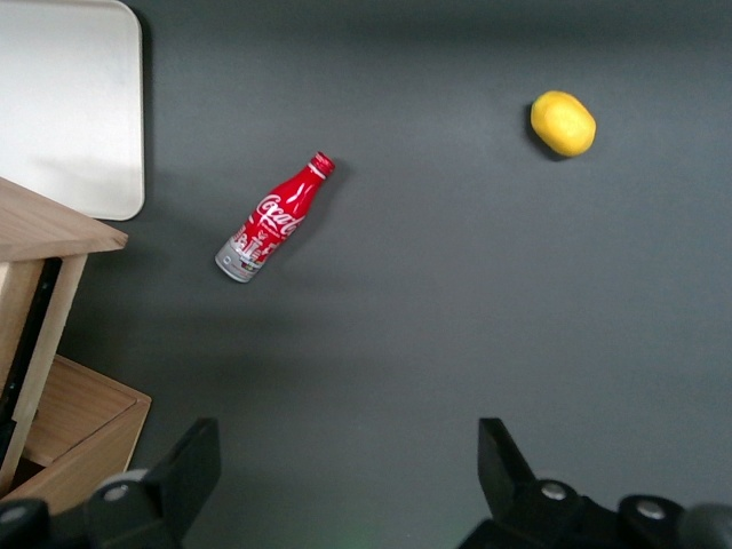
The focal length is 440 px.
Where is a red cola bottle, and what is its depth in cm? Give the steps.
Location: (275, 217)
Edges: (226, 274), (328, 158)
Apparent size = sqrt((328 - 226)^2 + (274 - 158)^2) = 154 px
Real size: about 19.5 cm
Distance from the camera = focal length * real size / apparent size = 440 * 19.5 / 154 = 55.7 cm
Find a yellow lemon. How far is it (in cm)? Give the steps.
Location: (562, 122)
Edges: (538, 98), (588, 148)
Apparent size = sqrt((588 - 538)^2 + (148 - 98)^2) = 71 px
Real size: about 8.4 cm
Distance from the camera = focal length * real size / apparent size = 440 * 8.4 / 71 = 52.1 cm
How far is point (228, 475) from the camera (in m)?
0.658
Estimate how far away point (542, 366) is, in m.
0.601
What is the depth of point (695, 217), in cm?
55.4
